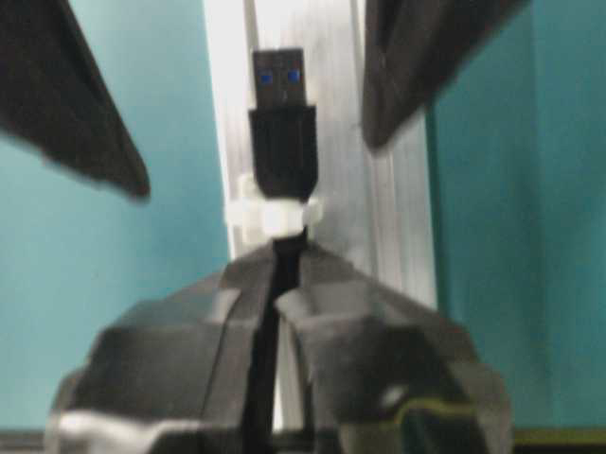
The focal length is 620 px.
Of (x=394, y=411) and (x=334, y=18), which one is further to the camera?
(x=334, y=18)

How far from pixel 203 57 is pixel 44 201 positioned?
7.0cm

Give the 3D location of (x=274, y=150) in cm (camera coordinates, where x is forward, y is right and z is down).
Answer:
(12.8, -0.5, -1.8)

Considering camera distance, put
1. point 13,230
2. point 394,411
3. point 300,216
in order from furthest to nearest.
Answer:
point 13,230
point 300,216
point 394,411

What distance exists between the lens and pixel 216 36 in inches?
7.40

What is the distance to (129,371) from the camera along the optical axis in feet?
0.26

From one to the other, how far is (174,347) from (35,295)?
0.14 metres

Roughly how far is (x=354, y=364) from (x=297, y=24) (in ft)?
0.42

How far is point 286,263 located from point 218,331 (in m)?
0.05

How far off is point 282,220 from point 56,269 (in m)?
0.10

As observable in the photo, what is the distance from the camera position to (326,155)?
183 millimetres

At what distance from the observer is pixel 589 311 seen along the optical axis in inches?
8.18

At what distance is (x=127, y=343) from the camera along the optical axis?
86mm

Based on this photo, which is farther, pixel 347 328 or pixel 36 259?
pixel 36 259

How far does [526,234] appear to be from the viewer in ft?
0.67

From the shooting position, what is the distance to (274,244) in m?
0.14

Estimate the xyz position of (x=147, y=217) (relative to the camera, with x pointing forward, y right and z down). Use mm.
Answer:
(203, -50, -6)

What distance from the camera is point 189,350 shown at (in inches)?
3.35

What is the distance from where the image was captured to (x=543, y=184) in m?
0.20

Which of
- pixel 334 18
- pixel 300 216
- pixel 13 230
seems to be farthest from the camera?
pixel 13 230

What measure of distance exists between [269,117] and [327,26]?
0.07 metres

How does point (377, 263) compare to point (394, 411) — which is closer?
point (394, 411)

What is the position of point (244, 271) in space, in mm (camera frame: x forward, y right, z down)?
(125, -11, 7)
